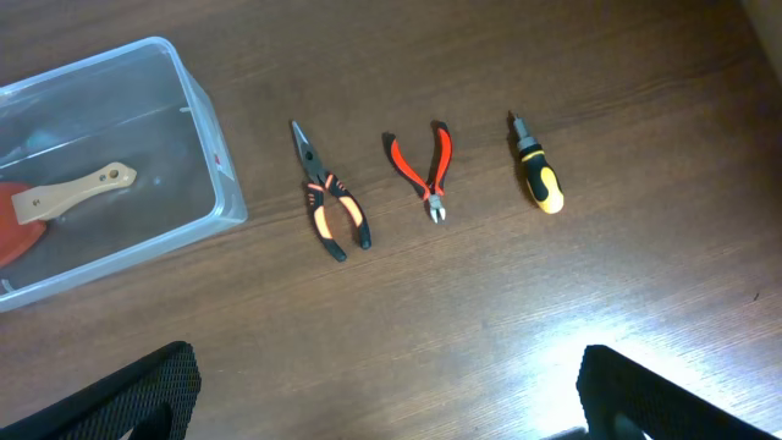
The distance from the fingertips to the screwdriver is 37.7 cm.
